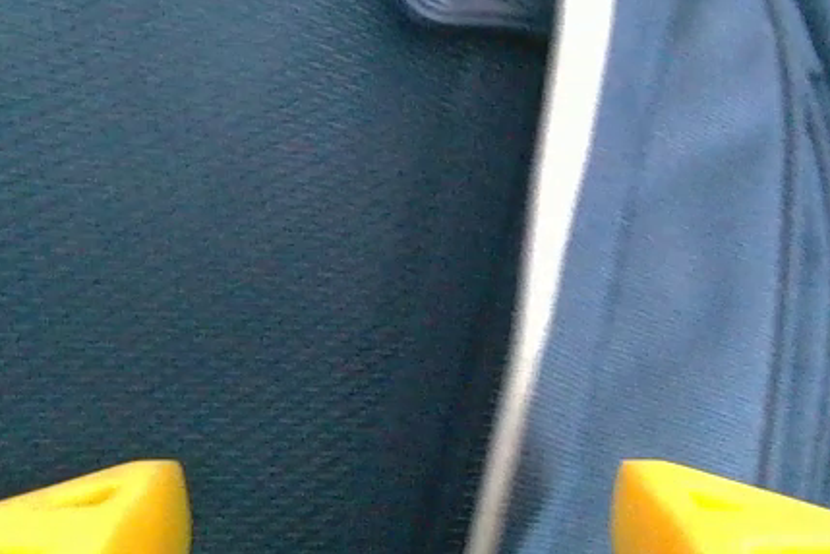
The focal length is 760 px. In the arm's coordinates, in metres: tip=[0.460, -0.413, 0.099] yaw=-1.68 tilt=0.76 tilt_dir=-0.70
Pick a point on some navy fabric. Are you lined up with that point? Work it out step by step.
Navy fabric: pixel (128, 179)
Going straight down, the gripper lands at: (399, 504)
Gap right in the picture ≈ -0.032 m
Gap up in the picture ≈ 0.039 m
Picture right, in the arm's axes = (cos(yaw), sin(yaw)) = (cos(-1.68), sin(-1.68)) = (-0.109, -0.994)
Picture up, in the arm's axes = (-sin(yaw), cos(yaw)) = (0.994, -0.109)
Move = gap right × picture right + gap up × picture up = -0.032 × (-0.109, -0.994) + 0.039 × (0.994, -0.109) = (0.042, 0.028) m
Goal = tip + move = (0.460, -0.413) + (0.042, 0.028) = (0.502, -0.385) m
Length of the move = √(0.042² + 0.028²) = 0.050 m
Lined up (within 0.02 m)? 0.050 ≥ 0.02, so no
